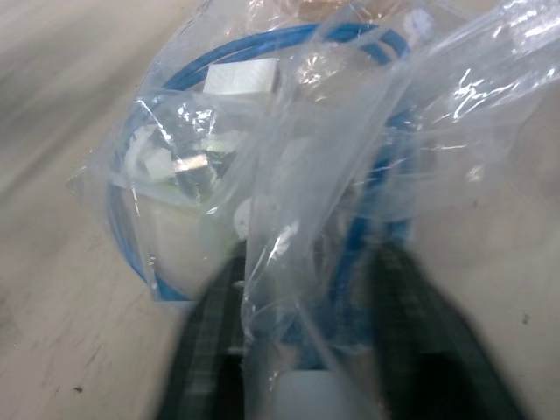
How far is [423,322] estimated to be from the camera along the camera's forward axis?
67 mm

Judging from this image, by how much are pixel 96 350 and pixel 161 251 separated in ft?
0.13

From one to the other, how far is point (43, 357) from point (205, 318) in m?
0.08

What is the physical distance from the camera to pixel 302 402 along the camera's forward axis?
2.69 inches

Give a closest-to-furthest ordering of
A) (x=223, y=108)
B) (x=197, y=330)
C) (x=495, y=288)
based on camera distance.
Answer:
(x=197, y=330) → (x=495, y=288) → (x=223, y=108)

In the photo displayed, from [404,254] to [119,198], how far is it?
0.10 meters

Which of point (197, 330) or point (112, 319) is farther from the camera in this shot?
point (112, 319)

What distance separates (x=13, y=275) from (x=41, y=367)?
45 mm

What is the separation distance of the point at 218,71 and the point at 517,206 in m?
0.12

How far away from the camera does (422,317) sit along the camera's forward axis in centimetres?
6.8

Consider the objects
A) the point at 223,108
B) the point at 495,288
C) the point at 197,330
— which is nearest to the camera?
the point at 197,330

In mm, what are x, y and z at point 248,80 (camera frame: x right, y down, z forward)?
(-10, -52, 138)

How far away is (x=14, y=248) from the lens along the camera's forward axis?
0.14 m

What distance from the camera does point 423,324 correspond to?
2.62 inches

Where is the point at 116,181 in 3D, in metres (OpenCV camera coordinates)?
(-0.059, -0.011, 0.128)

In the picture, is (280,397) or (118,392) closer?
(280,397)

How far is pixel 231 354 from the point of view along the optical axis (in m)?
0.06

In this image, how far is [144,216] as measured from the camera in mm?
119

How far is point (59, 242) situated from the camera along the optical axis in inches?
5.42

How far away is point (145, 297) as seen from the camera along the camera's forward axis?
111 mm

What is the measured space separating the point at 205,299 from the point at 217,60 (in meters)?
0.12

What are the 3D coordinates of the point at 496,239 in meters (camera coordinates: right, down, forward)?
(0.064, 0.008, 0.098)

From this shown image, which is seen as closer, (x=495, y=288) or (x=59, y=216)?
(x=495, y=288)
